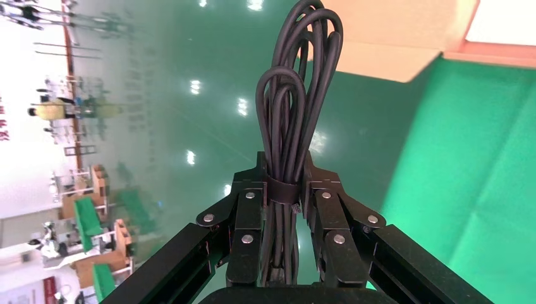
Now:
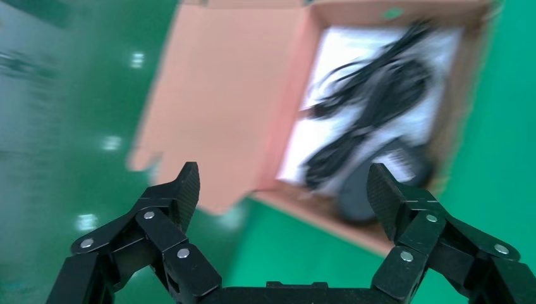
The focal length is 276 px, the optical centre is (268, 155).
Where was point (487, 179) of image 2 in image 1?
out of view
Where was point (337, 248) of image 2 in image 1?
out of view
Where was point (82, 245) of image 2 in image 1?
on the gripper
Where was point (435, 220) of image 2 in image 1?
on the gripper
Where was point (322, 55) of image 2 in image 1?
out of view
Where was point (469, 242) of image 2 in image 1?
on the gripper
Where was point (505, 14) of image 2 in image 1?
out of view
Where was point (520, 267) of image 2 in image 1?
on the gripper
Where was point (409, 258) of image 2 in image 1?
on the gripper
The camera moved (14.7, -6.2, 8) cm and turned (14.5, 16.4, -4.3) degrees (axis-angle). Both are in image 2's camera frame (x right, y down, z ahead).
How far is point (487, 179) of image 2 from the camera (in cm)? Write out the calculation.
Match in image 1: out of view, so can't triangulate
Estimated depth ≈ 23.5 cm
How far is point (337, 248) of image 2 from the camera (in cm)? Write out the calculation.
Match in image 1: out of view, so can't triangulate
Estimated depth ≈ 29.4 cm
